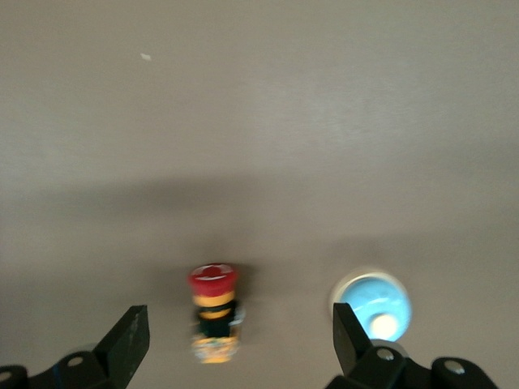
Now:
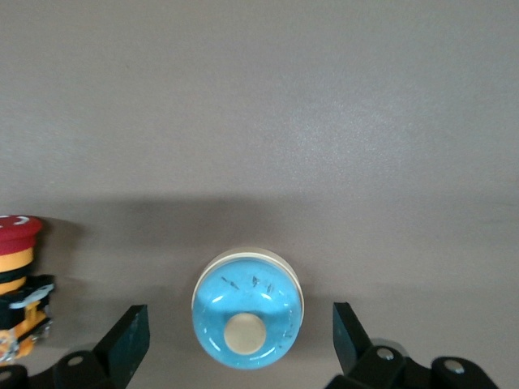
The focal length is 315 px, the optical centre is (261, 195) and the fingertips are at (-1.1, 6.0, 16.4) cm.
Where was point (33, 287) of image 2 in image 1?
[236, 311]
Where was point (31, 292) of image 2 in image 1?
[235, 314]
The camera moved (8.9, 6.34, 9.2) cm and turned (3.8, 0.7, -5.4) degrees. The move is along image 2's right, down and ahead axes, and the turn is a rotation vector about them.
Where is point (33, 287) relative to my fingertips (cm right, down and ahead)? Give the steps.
Match in image 1: (236, 311)
Lens distortion: small
With the camera's turn undone = (236, 311) rotated by (-3.8, -0.7, 5.4) degrees = (219, 332)
Shift in x = 219 - 33 = 186 px
Pixels from centre = 219 - 261 = -42 px
Depth = (focal length * move right - pixels from centre * move ahead) / shift = (315 * 8.9 - (-42) * 9.2) / 186 = (2803.5 - (-386.4)) / 186 = 3189.9 / 186 = 17.2 cm
Right of the camera: about -12.6 cm
Down from the camera: about 5.1 cm
From the fingertips = (right, down, depth) - fingertips = (-12.6, 5.1, 17.2) - (-1.1, 6.0, 16.4) = (-11.5, -0.9, 0.8) cm
Between the fingers? no
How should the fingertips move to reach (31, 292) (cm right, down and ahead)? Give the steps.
Match in image 1: (235, 314)
Lens distortion: small
With the camera's turn undone = (235, 314) rotated by (-3.8, -0.7, 5.4) degrees = (218, 335)
Shift in x = 218 - 31 = 187 px
Pixels from centre = 218 - 261 = -43 px
Depth = (focal length * move right - pixels from centre * move ahead) / shift = (315 * 8.9 - (-43) * 9.2) / 187 = (2803.5 - (-395.6)) / 187 = 3199.1 / 187 = 17.1 cm
Right of the camera: about -12.7 cm
Down from the camera: about 5.4 cm
From the fingertips = (right, down, depth) - fingertips = (-12.7, 5.4, 17.1) - (-1.1, 6.0, 16.4) = (-11.6, -0.6, 0.7) cm
Between the fingers? no
